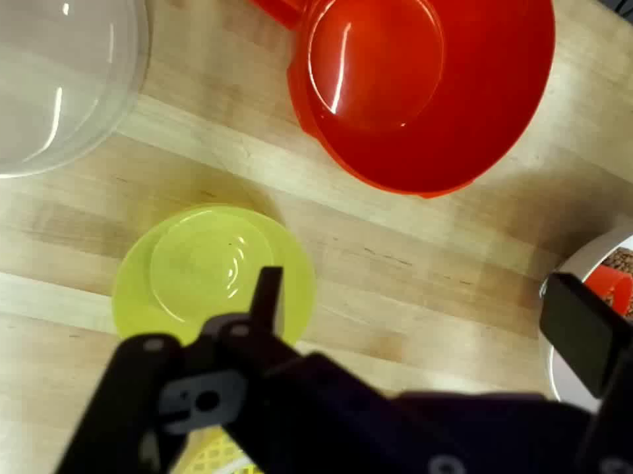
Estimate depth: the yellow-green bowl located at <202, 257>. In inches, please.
Around 12.7 inches.

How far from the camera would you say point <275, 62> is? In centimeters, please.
Around 29.4 centimeters.

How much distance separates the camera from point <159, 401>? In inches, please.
Around 3.8 inches.

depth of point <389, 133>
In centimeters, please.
Around 32.5 centimeters.

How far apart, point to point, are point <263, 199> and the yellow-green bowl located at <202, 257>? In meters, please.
Around 0.056 meters.

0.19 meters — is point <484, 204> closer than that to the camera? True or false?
False.

